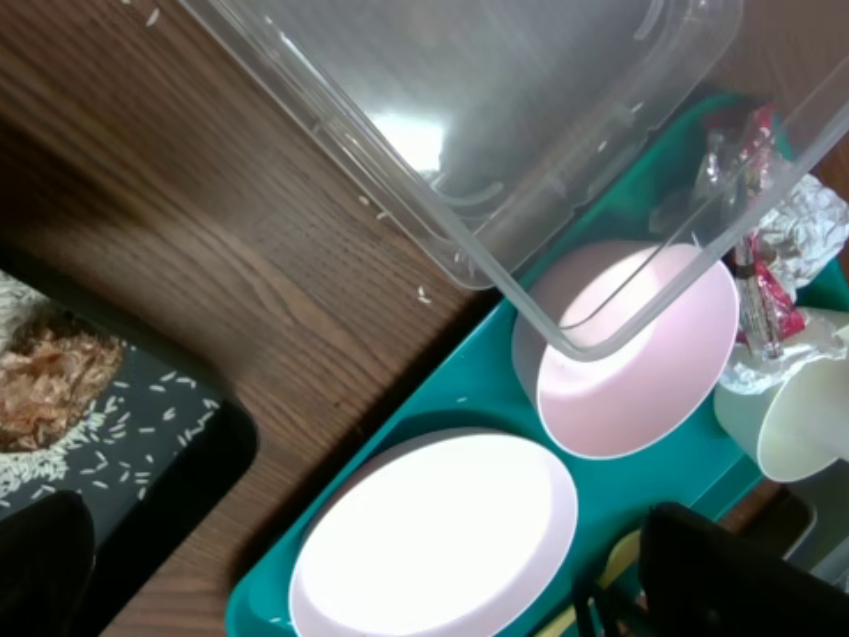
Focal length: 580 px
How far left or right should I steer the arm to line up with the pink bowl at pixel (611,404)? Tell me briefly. Close to 14.1 cm to the right.
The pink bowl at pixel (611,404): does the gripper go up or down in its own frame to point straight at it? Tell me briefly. You'd move down.
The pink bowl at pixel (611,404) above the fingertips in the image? Yes.
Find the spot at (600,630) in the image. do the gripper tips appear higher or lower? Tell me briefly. The gripper tips are higher in the image.
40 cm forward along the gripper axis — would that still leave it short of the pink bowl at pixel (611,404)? no
